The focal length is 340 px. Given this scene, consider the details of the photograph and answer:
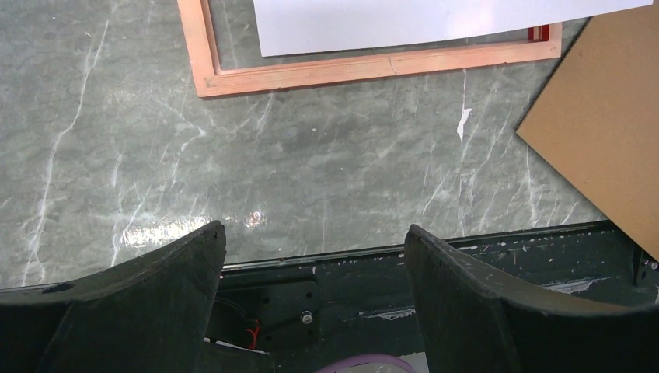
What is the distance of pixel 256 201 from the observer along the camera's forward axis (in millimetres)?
300

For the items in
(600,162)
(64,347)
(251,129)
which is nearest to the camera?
(64,347)

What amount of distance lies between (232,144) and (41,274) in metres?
0.19

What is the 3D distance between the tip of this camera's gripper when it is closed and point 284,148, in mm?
159

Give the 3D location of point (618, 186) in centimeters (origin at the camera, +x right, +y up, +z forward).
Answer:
(32.9, 0.2, 37.6)

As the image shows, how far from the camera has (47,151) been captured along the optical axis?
0.26m

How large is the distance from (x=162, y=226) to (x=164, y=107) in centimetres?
10.0

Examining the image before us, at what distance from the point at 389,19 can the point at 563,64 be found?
19.1 centimetres

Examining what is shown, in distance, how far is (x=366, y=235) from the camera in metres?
0.33

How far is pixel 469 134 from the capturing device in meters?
0.34

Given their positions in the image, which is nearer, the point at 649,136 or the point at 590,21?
the point at 590,21

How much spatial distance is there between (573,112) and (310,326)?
1.143 feet

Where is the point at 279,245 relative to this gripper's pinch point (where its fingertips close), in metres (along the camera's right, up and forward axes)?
(-0.040, -0.035, 0.164)

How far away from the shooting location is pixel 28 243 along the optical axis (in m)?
0.27

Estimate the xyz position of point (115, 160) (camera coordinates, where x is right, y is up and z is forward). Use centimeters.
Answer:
(-17.1, 2.3, 26.7)

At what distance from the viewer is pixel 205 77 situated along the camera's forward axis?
0.825 feet

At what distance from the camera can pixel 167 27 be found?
256 millimetres

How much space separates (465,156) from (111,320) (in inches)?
13.09

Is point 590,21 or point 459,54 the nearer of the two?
point 459,54

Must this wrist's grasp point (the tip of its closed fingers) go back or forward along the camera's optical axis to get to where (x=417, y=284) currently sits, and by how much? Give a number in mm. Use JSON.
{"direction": "back", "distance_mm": 22}

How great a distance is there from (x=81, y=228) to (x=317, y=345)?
0.783 ft

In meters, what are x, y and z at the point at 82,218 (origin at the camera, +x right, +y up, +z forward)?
(-0.200, -0.024, 0.270)

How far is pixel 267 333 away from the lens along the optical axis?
12.57 inches

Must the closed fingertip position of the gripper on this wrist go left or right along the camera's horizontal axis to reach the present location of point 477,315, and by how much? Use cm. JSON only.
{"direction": "right", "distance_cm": 4.0}

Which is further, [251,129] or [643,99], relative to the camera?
[643,99]

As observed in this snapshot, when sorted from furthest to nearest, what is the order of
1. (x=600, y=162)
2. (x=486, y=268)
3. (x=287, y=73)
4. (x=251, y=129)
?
1. (x=600, y=162)
2. (x=251, y=129)
3. (x=287, y=73)
4. (x=486, y=268)

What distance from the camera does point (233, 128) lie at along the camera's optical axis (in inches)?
11.14
